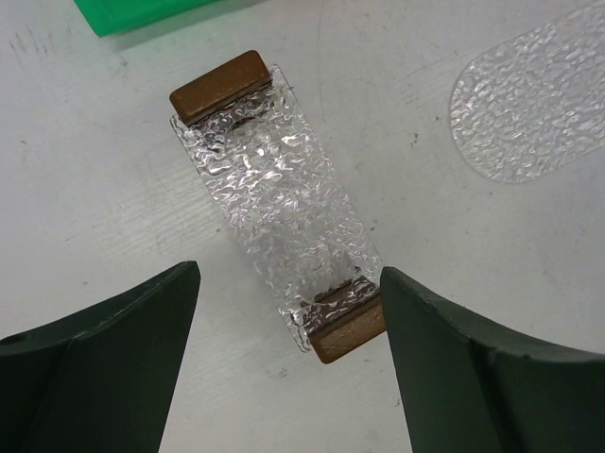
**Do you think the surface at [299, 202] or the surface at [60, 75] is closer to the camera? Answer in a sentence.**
Pretty sure it's the surface at [299, 202].

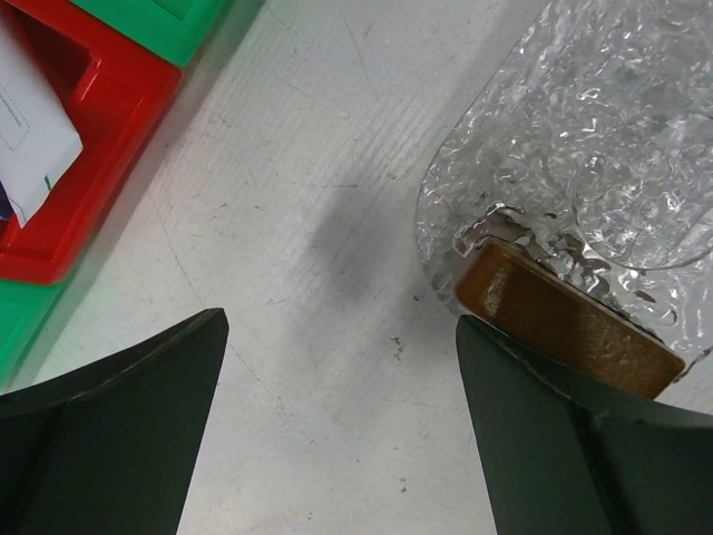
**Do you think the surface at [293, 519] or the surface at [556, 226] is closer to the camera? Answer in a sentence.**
Pretty sure it's the surface at [556, 226].

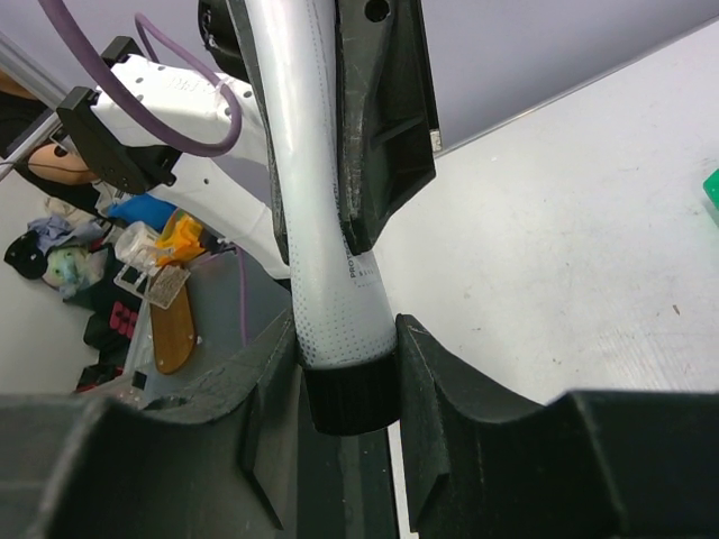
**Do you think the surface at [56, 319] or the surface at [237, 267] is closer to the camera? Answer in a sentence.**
Pretty sure it's the surface at [237, 267].

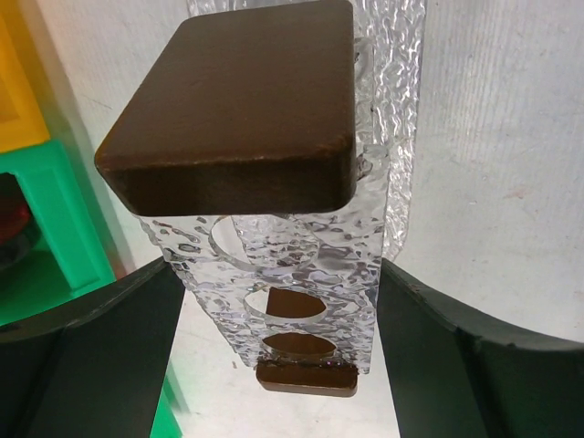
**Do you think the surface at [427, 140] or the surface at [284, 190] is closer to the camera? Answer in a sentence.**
Pretty sure it's the surface at [284, 190].

